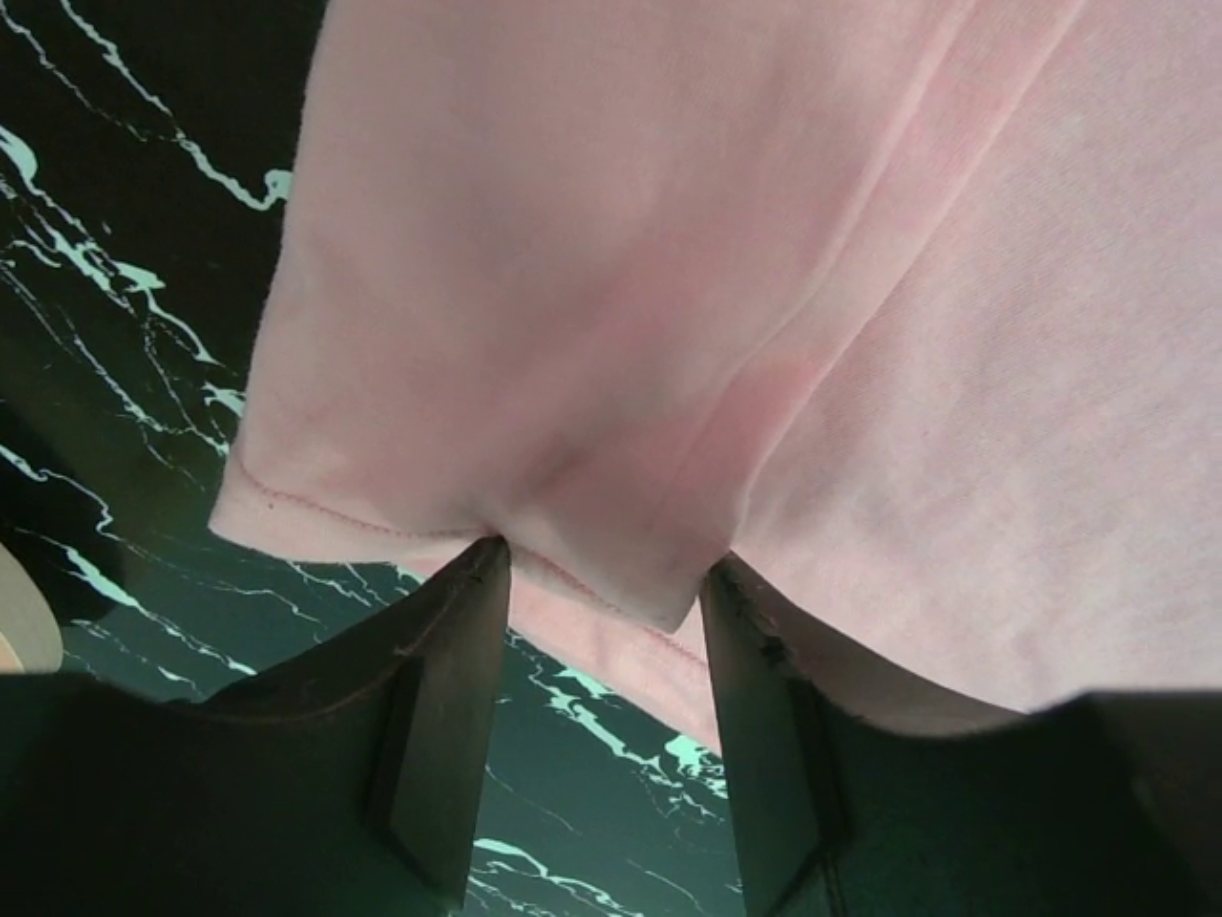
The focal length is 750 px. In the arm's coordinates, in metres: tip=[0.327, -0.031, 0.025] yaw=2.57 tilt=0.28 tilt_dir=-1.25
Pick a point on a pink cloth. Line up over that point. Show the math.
Pink cloth: at (764, 287)
Spot straight below the gripper: (607, 552)
Gap right in the image ≈ 0.023 m
Gap up in the image ≈ 0.058 m
Image right, in the arm's axes = (cos(yaw), sin(yaw)) = (cos(2.57), sin(2.57)) = (-0.841, 0.541)
Image up, in the arm's axes = (-sin(yaw), cos(yaw)) = (-0.541, -0.841)
Move = gap right * image right + gap up * image up = 0.023 * (-0.841, 0.541) + 0.058 * (-0.541, -0.841) = (-0.051, -0.036) m
Target = tip + move = (0.327, -0.031) + (-0.051, -0.036) = (0.276, -0.067) m
Distance to move = sqrt((-0.051)^2 + (-0.036)^2) = 0.062 m
Lined up before moving (within 0.02 m)? 0.062 >= 0.02, so no
